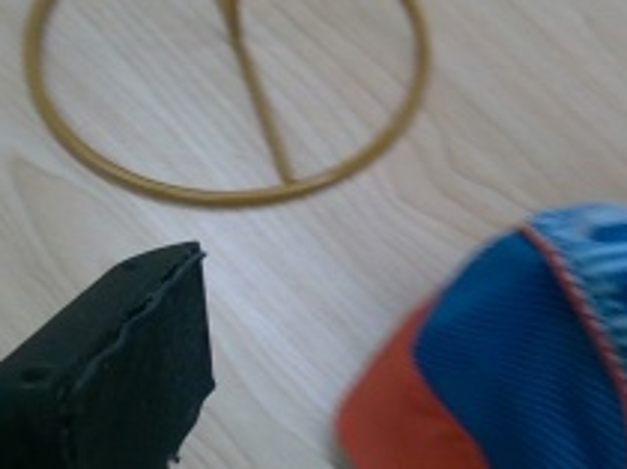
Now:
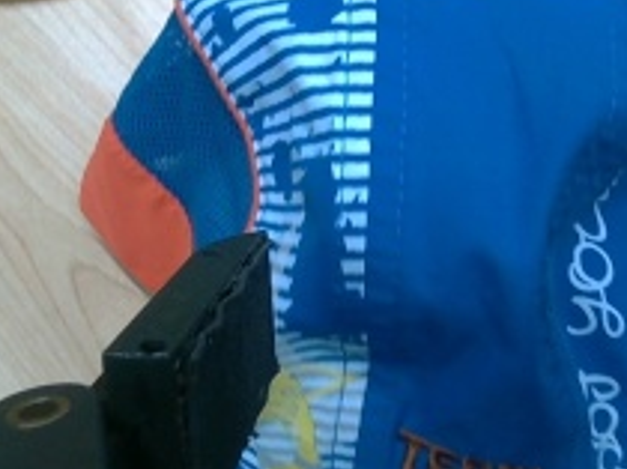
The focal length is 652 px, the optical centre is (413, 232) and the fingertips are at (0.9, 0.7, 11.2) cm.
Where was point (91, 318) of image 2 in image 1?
out of view
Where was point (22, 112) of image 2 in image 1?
[252, 322]
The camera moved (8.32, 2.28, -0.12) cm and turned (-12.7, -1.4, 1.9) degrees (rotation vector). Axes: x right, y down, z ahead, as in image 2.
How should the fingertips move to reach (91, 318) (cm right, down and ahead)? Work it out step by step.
In image 1: out of view, so can't triangulate
Estimated depth ≈ 20.2 cm
Right of the camera = (x - centre x) * depth / focal length = (91 - 413) * 20.2 / 652 = -10.0 cm
Down from the camera = (y - centre y) * depth / focal length = (318 - 232) * 20.2 / 652 = 2.7 cm
From the fingertips = (right, down, depth) - fingertips = (-10.0, 2.7, 20.2) - (0.9, 0.7, 11.2) = (-10.9, 2.0, 9.0) cm
Between the fingers? no
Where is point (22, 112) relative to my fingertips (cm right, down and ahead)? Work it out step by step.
In image 1: (252, 322)
Lens distortion: small
Corrected for the turn = (252, 322) rotated by (12.7, 1.4, -1.9) degrees = (271, 182)
Shift in x = 271 - 22 = 249 px
Pixels from centre = 271 - 413 = -142 px
Depth = (focal length * move right - pixels from centre * move ahead) / shift = (652 * 8.32 - (-142) * (-0.12)) / 249 = (5424.64 - 17.04) / 249 = 5407.6 / 249 = 21.7 cm
Right of the camera ≈ -13.2 cm
Down from the camera ≈ -4.0 cm
From the fingertips = (right, down, depth) - fingertips = (-13.2, -4.0, 21.7) - (0.9, 0.7, 11.2) = (-14.1, -4.7, 10.5) cm
Between the fingers? no
